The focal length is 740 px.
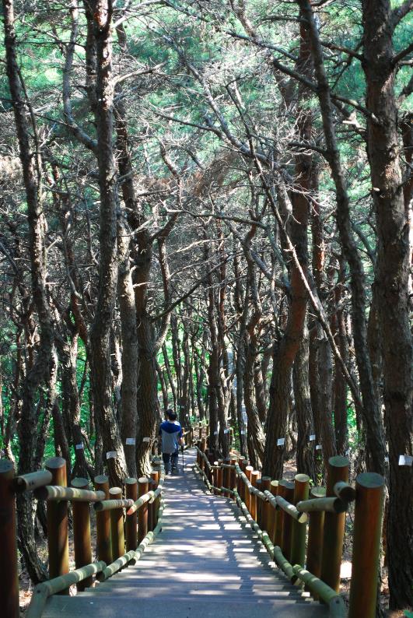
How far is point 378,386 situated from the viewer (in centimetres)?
1182

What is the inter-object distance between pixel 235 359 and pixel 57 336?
1216 centimetres

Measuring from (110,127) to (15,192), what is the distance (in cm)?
621

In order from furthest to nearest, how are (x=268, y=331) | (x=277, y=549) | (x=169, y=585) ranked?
(x=268, y=331) > (x=277, y=549) > (x=169, y=585)

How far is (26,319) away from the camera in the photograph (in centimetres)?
1544

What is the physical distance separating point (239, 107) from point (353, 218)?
503 centimetres

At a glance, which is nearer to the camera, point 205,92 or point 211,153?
point 205,92

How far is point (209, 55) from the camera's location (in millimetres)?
12773

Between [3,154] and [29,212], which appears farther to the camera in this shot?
[3,154]

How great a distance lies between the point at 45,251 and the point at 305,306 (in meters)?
4.14

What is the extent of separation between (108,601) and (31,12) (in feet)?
31.1

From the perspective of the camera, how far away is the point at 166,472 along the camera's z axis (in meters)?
23.2

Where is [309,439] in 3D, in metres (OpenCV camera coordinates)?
(2.16, 2.75, 15.68)

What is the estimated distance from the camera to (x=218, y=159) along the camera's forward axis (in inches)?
568

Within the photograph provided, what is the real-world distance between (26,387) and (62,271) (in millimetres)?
9749

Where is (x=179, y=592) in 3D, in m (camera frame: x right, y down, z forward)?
(-0.18, 1.89, 4.95)

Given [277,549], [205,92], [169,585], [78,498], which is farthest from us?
[205,92]

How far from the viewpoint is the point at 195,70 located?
460 inches

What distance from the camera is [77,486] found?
15.3ft

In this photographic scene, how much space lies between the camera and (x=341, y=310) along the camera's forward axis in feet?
58.0

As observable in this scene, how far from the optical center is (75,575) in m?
4.19

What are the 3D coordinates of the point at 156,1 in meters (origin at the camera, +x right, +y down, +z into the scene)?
(-0.72, -4.42, 10.72)

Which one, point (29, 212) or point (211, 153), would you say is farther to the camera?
point (211, 153)
